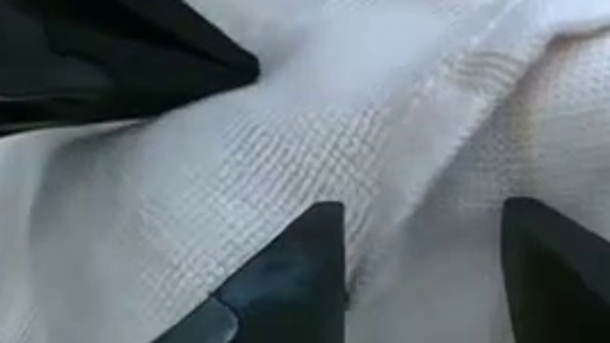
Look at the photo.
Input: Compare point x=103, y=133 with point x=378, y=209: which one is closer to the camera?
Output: point x=378, y=209
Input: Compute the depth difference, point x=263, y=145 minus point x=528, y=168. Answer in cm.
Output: 2.2
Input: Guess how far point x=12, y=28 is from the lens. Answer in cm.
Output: 13.3
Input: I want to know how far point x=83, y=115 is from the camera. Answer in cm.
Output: 15.3
